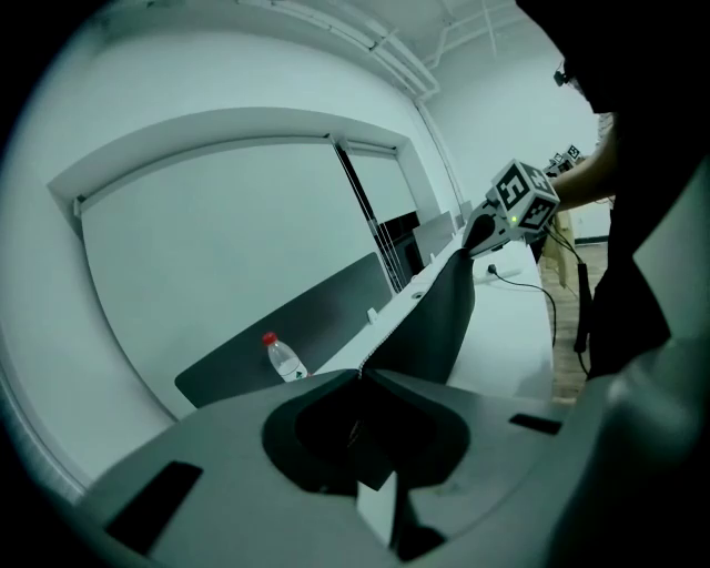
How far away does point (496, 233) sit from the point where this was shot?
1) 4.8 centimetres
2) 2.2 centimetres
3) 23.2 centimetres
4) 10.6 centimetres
3
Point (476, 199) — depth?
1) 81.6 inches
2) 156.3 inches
1
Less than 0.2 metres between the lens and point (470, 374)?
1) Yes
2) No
2
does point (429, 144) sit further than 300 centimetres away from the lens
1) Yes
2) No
2
